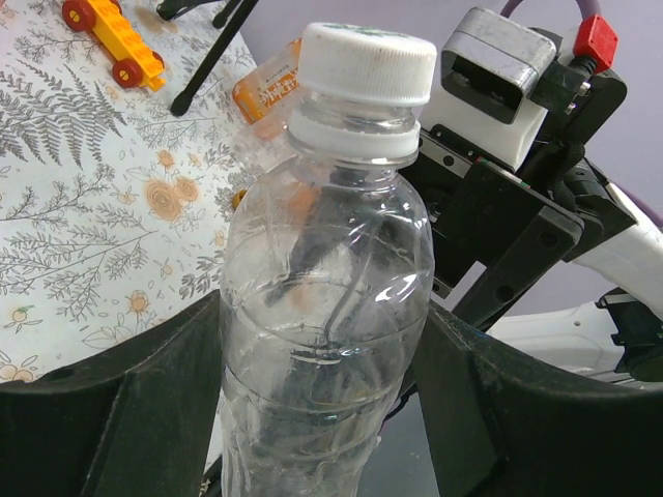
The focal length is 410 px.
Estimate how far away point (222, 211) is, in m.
0.486
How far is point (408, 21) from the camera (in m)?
0.662
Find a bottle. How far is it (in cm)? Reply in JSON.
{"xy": [327, 279], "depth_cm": 10.4}
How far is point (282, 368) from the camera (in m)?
0.111
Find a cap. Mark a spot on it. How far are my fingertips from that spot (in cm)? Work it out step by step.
Where the fingertips would meet: pixel (319, 301), depth ≈ 14.9 cm
Cap: pixel (350, 62), depth ≈ 8.7 cm
Ahead = object depth - fingertip depth = 8.7 - 14.9 = -6.2 cm
Right of the fingertips ≈ 0.7 cm
Down from the fingertips ≈ -5.9 cm
Straight-line distance = sqrt(ahead^2 + right^2 + down^2) = sqrt((-6.2)^2 + 0.7^2 + (-5.9)^2) = 8.6 cm
